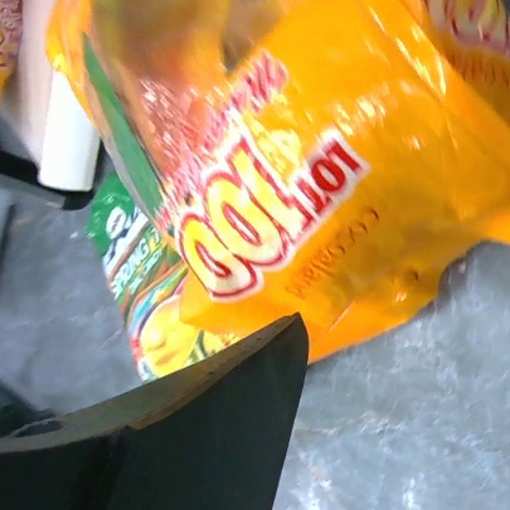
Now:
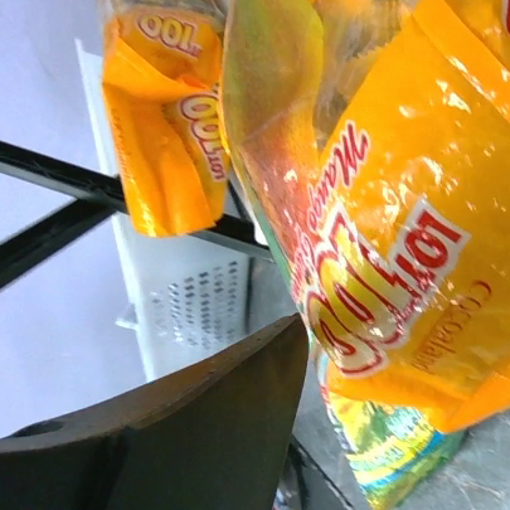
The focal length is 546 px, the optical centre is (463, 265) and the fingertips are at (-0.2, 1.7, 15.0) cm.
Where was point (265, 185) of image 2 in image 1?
[146, 102]
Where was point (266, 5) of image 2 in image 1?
out of view
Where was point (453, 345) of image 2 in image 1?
[333, 269]
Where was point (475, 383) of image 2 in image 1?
[338, 311]
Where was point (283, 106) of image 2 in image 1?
[178, 27]
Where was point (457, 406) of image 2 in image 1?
[320, 332]
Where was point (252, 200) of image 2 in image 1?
[115, 121]
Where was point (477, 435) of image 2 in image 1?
[313, 378]
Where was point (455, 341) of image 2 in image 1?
[335, 265]
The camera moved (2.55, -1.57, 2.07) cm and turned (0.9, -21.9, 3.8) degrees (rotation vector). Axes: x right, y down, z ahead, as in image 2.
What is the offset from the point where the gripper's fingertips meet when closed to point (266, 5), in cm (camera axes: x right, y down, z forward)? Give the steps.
In image 1: out of view, so can't triangulate
Depth: about 14.5 cm
Right of the camera = (x - centre x) * depth / focal length = (266 - 463) * 14.5 / 546 = -5.2 cm
Down from the camera = (y - centre y) * depth / focal length = (5 - 265) * 14.5 / 546 = -6.9 cm
Offset = (right, down, depth) - fingertips = (-5.2, -6.9, 14.5) - (-0.2, 1.7, 15.0) = (-5.0, -8.6, -0.5) cm
Is that point where the fingertips would close? no
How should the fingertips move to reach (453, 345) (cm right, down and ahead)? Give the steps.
In image 1: (333, 269)
Lens distortion: small
Corrected for the turn = (333, 269) rotated by (-0.9, 21.9, -3.8) degrees = (545, 279)
Disparity in x = 545 - 453 = 92 px
Pixels from centre = 545 - 463 = 82 px
Depth = (focal length * move right - pixels from centre * move ahead) / disparity = (546 * 2.55 - 82 * 2.07) / 92 = (1392.3 - 169.74) / 92 = 1222.56 / 92 = 13.3 cm
Right of the camera = (x - centre x) * depth / focal length = (453 - 463) * 13.3 / 546 = -0.2 cm
Down from the camera = (y - centre y) * depth / focal length = (345 - 265) * 13.3 / 546 = 1.9 cm
Offset = (right, down, depth) - fingertips = (-0.2, 1.9, 13.3) - (-0.2, 1.7, 15.0) = (0.0, 0.2, -1.7) cm
Is that point where the fingertips would close? maybe
